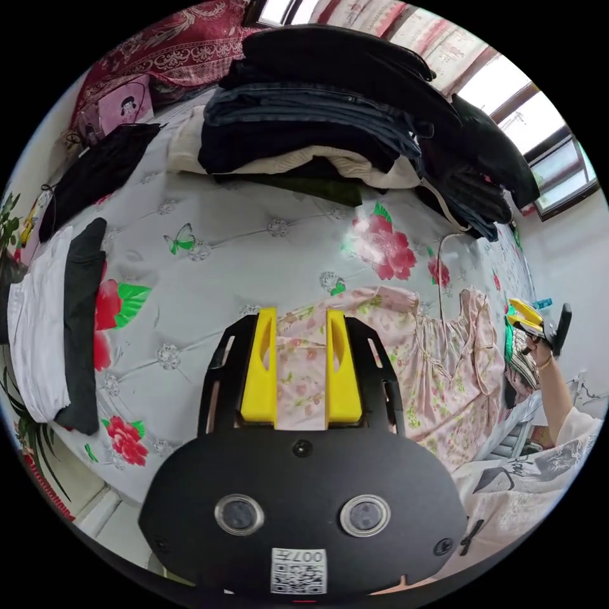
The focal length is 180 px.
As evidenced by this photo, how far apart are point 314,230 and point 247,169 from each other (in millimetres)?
159

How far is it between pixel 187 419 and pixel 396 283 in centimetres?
40.5

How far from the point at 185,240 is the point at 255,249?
4.50 inches

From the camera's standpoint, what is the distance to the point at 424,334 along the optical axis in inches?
11.98

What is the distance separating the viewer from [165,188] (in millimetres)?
227

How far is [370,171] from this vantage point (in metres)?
0.280

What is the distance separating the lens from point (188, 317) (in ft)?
0.688

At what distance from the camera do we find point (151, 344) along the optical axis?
188 millimetres

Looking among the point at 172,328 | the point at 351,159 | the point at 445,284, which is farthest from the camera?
the point at 445,284

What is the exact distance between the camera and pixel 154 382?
0.179 metres

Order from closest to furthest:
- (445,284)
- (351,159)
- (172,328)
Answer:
(172,328)
(351,159)
(445,284)

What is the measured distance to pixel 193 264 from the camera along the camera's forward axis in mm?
224

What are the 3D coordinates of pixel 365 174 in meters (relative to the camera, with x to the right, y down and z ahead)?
(0.115, -0.261, 0.276)

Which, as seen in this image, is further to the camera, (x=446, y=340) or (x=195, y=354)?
(x=446, y=340)

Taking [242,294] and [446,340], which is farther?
[446,340]

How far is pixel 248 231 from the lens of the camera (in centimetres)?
25.5

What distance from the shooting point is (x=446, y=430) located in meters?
0.262

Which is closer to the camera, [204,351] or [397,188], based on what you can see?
[204,351]

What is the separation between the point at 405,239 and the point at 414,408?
0.351 m

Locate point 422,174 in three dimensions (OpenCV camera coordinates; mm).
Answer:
(347, -400, 371)

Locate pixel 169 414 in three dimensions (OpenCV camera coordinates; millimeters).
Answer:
(-186, 143, 175)

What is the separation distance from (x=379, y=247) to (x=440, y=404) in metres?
0.343

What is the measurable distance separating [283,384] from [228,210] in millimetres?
281
